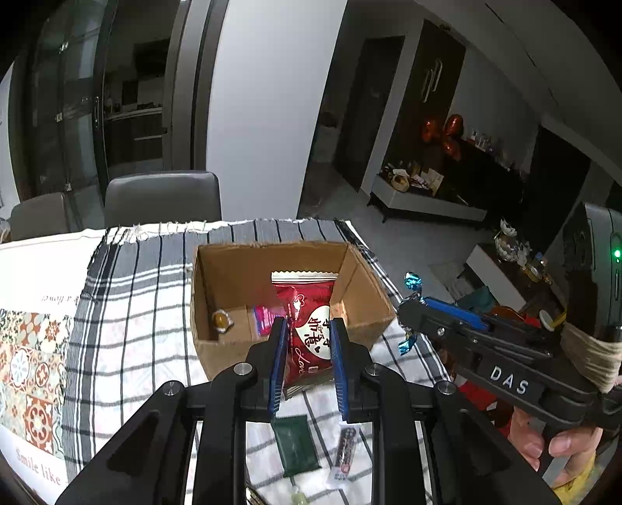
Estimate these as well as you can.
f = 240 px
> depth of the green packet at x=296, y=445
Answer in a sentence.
From the viewpoint of this photo, the green packet at x=296, y=445 is 9.9 inches away.
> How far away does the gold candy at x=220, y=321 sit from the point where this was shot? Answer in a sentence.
The gold candy at x=220, y=321 is at a depth of 14.4 inches.
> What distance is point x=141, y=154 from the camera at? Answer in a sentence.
Relative to the camera, point x=141, y=154 sits at a depth of 92.2 inches.
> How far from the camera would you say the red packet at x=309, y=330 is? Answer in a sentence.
From where the picture was taken, the red packet at x=309, y=330 is about 4.5 inches away.
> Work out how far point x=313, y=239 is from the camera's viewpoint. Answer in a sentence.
The distance between the lens and point x=313, y=239 is 24.4 inches.
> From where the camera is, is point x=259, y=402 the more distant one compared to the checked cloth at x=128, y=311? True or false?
False.
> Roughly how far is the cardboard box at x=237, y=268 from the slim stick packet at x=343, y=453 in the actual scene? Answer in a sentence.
The slim stick packet at x=343, y=453 lies at a distance from the cardboard box at x=237, y=268 of about 12.0 inches.
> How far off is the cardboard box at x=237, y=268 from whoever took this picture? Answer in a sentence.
The cardboard box at x=237, y=268 is at a depth of 13.2 inches.
